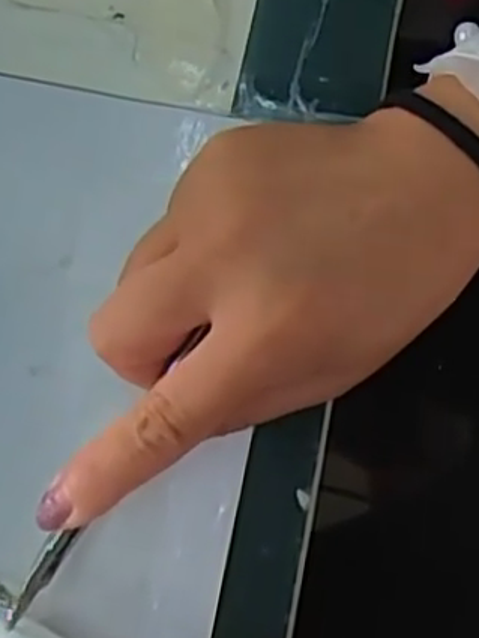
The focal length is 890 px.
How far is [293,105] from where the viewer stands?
29.8cm

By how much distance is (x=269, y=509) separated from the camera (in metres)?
0.288

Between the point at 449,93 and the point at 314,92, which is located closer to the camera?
the point at 449,93

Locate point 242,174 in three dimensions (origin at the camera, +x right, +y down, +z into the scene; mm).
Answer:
(1, -40, 245)

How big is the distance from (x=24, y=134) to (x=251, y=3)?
9.1cm

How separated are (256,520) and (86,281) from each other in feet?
0.302

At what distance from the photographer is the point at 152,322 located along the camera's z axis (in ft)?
0.803

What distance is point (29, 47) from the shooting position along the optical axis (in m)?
0.305

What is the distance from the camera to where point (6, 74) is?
30.6 centimetres

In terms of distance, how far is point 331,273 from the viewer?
23.1 cm

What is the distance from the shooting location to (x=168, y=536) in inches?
11.26

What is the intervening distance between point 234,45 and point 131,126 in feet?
0.150

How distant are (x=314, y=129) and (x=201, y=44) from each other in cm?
6.3

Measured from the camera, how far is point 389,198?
0.808ft

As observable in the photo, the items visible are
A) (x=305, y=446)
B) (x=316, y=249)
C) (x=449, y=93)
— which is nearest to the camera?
(x=316, y=249)

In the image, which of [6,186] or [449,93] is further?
[6,186]

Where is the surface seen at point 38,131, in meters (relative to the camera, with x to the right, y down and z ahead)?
(-0.069, -0.065, 0.303)

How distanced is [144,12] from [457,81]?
11.5cm

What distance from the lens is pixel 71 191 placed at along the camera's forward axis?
300 millimetres

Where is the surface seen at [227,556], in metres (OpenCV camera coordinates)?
(-0.003, 0.070, 0.285)

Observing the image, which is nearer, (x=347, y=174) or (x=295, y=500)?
(x=347, y=174)

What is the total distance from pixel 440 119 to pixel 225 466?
4.91 inches

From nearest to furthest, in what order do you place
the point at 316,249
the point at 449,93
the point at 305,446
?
1. the point at 316,249
2. the point at 449,93
3. the point at 305,446
